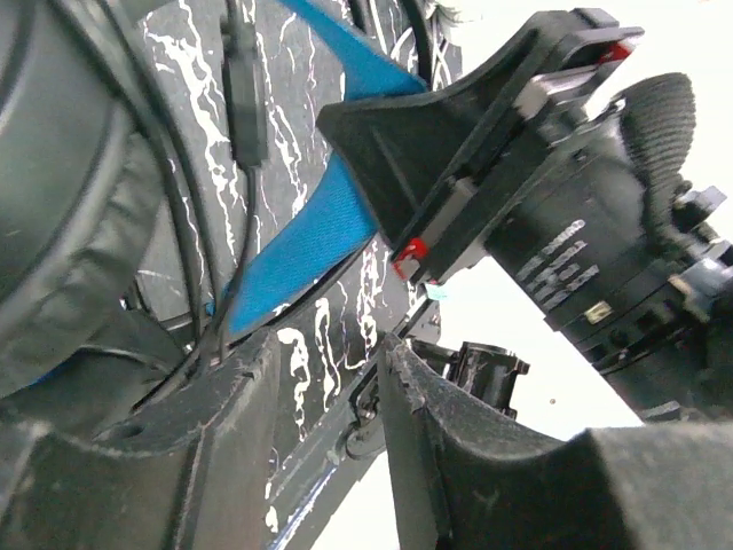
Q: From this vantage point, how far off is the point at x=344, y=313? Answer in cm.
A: 45.9 centimetres.
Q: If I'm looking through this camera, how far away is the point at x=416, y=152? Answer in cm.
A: 19.4 centimetres.
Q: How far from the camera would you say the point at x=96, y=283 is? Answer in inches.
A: 3.9 inches.
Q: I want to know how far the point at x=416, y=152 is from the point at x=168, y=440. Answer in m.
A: 0.153 metres.
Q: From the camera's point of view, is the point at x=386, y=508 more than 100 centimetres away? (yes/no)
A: No.
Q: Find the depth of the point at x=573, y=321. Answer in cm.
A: 16.0 centimetres.
